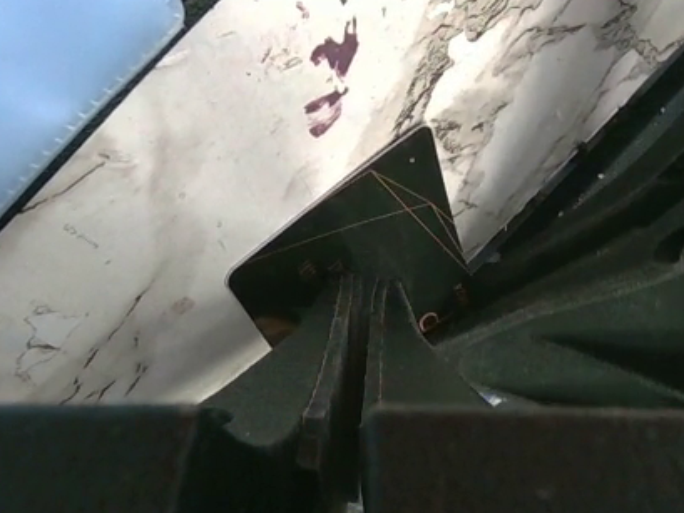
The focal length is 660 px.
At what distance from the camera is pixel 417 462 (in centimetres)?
3.3

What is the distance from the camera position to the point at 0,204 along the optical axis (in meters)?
0.083

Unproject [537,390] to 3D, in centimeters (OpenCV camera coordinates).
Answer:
(5.2, 3.5, 17.2)

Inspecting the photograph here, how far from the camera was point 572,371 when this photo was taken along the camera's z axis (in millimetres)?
161

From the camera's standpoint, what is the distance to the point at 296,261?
0.455 ft

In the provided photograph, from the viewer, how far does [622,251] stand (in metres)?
0.141

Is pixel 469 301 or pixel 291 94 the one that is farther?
pixel 469 301

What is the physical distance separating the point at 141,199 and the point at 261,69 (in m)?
0.028

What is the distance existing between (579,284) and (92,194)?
10.4 cm

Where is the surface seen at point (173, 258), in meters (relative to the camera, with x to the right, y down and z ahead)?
(-0.029, 0.000, 0.117)

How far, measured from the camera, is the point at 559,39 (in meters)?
0.157

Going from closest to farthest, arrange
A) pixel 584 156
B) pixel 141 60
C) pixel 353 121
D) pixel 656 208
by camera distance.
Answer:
pixel 141 60, pixel 353 121, pixel 656 208, pixel 584 156

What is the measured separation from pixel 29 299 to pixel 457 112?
94 millimetres

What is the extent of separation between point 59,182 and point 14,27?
0.091 feet

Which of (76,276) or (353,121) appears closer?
(76,276)

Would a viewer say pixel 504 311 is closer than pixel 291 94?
No

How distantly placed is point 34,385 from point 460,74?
0.101 meters

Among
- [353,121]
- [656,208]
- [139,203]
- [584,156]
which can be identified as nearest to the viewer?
[139,203]

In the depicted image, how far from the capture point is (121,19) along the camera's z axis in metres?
0.078

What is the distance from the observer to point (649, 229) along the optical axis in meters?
0.138

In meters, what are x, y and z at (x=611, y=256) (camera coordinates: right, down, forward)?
(0.061, 0.000, 0.144)

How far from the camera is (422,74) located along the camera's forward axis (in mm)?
131

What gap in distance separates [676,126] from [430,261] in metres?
0.069
